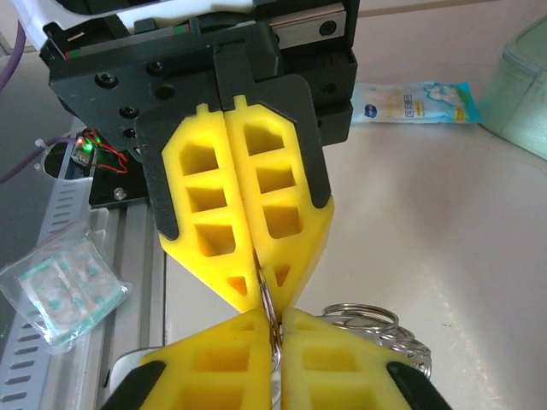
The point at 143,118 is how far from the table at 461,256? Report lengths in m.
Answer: Roughly 0.306m.
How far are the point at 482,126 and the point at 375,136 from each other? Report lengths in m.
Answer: Roughly 0.134m.
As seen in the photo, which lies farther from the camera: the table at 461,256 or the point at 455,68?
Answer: The point at 455,68.
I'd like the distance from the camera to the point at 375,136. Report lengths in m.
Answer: Roughly 0.412m.
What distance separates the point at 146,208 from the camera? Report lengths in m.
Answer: Roughly 0.360m.
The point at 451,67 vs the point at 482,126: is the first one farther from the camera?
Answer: Yes.
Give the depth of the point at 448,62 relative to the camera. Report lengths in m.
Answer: Roughly 0.506m.
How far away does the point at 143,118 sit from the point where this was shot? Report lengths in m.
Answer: Roughly 0.101m.
